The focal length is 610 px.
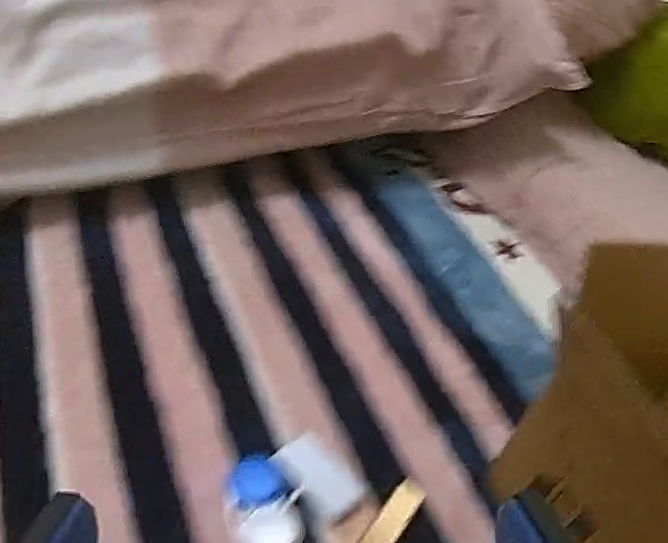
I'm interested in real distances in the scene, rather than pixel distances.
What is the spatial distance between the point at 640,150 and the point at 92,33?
2.218 ft

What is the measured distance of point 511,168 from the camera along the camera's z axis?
63.7 centimetres

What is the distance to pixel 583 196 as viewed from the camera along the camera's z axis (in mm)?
588

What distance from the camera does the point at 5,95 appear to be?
409 mm

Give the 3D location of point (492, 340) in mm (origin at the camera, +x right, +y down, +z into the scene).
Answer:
(131, 55, 484)

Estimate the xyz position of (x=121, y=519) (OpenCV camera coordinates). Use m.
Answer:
(-0.112, 0.130, 0.285)

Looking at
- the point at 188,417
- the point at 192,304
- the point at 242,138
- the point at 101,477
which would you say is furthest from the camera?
the point at 242,138

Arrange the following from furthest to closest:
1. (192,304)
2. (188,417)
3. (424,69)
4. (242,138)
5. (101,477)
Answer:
1. (424,69)
2. (242,138)
3. (192,304)
4. (188,417)
5. (101,477)

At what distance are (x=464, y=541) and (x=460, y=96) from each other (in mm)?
442

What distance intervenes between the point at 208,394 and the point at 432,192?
375 millimetres

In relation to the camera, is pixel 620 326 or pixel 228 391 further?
pixel 228 391

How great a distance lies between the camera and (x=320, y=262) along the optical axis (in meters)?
0.509

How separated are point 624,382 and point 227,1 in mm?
451

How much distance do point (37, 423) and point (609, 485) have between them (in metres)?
0.317

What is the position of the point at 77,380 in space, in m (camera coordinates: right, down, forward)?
(-0.160, 0.066, 0.349)

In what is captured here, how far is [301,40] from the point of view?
0.514 meters

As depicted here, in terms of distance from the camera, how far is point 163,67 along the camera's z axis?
1.521ft

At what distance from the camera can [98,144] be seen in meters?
0.462

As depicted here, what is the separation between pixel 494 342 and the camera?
1.582 ft

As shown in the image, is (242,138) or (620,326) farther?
(242,138)

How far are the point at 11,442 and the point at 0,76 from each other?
11.45 inches

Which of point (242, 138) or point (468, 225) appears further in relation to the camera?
point (468, 225)

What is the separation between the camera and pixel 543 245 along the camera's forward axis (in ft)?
1.941
